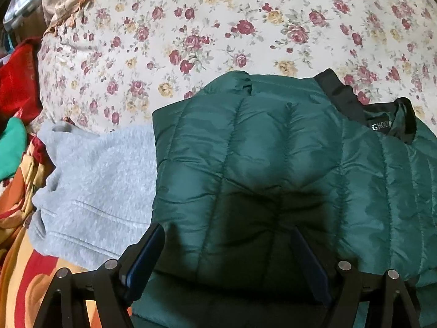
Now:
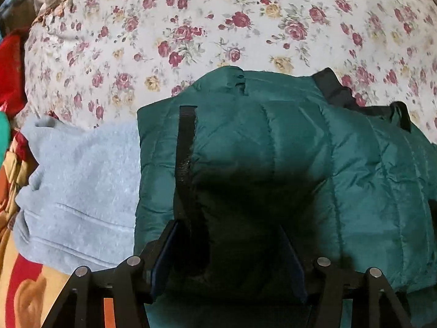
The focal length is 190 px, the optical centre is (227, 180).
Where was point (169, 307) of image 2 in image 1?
[180, 294]
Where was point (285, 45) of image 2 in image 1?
[288, 50]
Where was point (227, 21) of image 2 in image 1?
[232, 29]
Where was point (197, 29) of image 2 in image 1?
[204, 37]
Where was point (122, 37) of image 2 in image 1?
[135, 47]
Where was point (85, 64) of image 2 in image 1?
[99, 73]
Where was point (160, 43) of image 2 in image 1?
[170, 52]
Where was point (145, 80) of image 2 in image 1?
[158, 86]
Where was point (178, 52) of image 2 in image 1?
[188, 60]
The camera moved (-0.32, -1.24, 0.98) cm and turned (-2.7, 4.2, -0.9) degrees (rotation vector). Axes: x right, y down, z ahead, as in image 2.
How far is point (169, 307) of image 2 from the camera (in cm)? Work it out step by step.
Match in image 1: (180, 294)
Lens distortion: too large to triangulate
Depth: about 10.5 cm
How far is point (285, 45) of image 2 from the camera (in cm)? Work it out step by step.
Match in image 1: (288, 50)
Lens distortion: too large to triangulate
Depth: about 18.8 cm
